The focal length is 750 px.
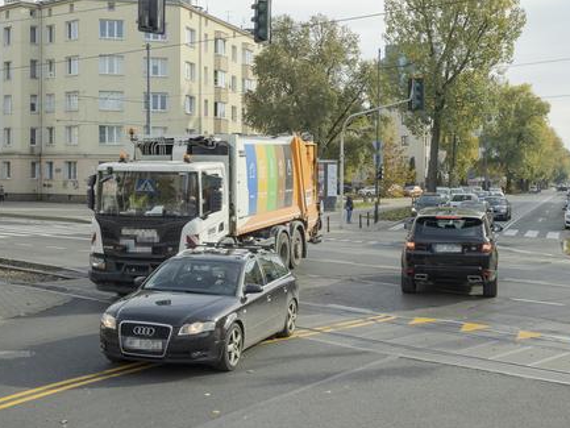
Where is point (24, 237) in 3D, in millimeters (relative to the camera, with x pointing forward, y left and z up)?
(28760, 10150, -924)

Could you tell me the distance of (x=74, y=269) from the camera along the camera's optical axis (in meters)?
19.0

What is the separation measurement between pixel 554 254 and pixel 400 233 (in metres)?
10.4

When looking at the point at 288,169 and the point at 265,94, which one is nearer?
the point at 288,169

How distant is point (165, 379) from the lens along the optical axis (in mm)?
8478

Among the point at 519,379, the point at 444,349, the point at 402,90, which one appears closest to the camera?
the point at 519,379

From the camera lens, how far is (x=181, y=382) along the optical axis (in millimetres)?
8390

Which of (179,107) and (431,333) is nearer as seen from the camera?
(431,333)

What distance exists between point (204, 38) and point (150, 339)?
179 feet

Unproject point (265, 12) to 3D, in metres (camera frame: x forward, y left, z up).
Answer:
(16.87, 0.45, 4.59)

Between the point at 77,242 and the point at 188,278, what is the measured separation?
59.3 ft

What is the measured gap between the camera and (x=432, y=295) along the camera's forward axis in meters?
15.4

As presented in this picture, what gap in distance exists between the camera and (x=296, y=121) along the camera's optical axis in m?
53.3

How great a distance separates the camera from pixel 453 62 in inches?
1837

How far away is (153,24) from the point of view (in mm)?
15116

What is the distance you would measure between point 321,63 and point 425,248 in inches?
1621

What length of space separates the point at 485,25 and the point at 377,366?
132 ft

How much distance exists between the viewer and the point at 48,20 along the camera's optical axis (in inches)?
2256

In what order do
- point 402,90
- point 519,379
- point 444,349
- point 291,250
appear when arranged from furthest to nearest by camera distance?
point 402,90
point 291,250
point 444,349
point 519,379

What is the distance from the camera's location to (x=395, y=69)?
48.5 metres

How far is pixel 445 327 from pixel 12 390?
6.80 meters

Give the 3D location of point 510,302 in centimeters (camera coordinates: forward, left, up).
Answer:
(1474, -439, -172)

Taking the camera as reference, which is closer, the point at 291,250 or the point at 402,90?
the point at 291,250
